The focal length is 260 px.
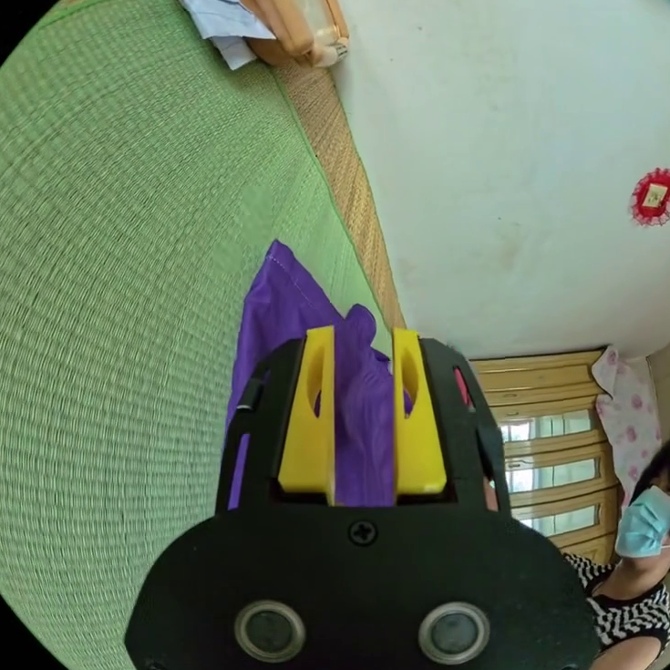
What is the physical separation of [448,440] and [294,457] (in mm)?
46

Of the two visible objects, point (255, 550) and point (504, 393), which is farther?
point (504, 393)

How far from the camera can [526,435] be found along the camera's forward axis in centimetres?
152.9

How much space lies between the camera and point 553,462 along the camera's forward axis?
4.422ft

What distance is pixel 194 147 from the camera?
0.17 meters

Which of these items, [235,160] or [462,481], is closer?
[462,481]

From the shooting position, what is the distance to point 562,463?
4.301ft

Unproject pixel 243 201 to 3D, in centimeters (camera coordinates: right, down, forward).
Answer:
(-9.5, -13.5, 23.4)

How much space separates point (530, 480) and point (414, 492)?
2215 millimetres

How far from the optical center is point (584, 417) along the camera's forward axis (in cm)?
136.3

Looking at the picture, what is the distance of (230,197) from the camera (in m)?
0.21

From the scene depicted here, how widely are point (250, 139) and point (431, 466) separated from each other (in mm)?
327

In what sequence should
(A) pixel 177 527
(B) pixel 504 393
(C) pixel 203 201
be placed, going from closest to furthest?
(A) pixel 177 527, (C) pixel 203 201, (B) pixel 504 393

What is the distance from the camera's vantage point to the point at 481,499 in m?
0.05

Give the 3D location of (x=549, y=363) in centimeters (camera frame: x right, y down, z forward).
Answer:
(176.1, 22.8, 164.5)

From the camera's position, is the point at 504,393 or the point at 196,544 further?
the point at 504,393

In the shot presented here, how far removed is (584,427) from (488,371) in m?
1.00

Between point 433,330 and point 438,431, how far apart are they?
1704 mm

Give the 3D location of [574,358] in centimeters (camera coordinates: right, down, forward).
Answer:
(201.9, 19.2, 156.3)

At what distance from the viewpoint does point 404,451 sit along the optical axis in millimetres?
69

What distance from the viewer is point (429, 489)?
5.9 centimetres

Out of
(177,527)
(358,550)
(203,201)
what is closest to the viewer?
(358,550)

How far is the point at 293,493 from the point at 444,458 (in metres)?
0.04
